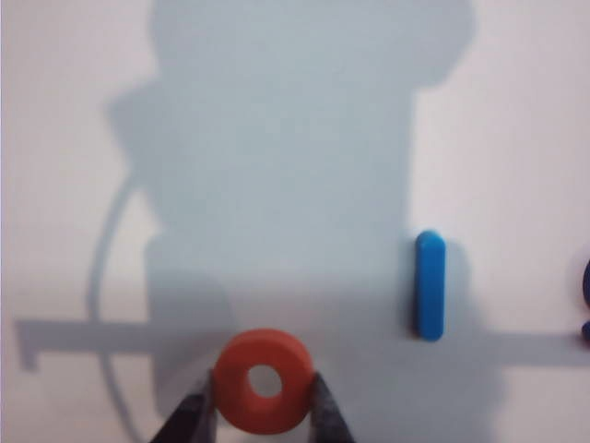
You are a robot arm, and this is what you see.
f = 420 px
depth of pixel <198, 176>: 4.8in.
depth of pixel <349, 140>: 4.7in.
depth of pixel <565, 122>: 4.6in.
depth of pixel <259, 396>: 4.1in.
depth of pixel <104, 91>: 4.7in.
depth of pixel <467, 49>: 4.5in.
